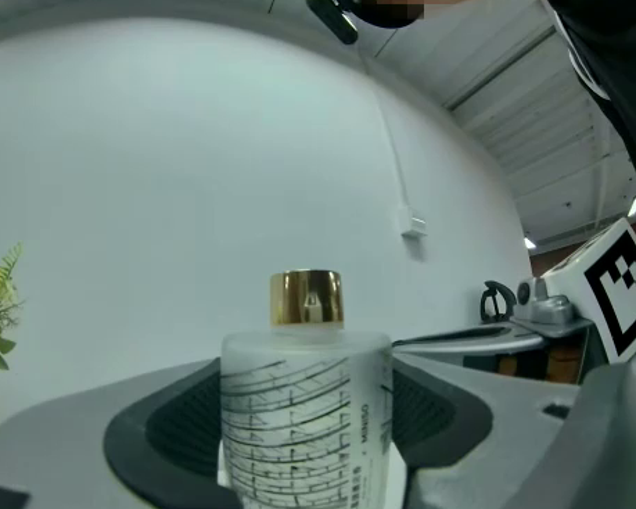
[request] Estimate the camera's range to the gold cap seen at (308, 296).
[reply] ~0.077 meters
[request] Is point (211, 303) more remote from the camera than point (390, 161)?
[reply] No
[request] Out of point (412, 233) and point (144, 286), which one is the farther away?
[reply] Point (412, 233)
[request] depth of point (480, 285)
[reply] ~0.770 meters
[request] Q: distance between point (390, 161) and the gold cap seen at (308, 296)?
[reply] ~0.684 meters
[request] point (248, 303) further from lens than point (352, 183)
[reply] No
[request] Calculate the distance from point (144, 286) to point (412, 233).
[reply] ~0.659 meters
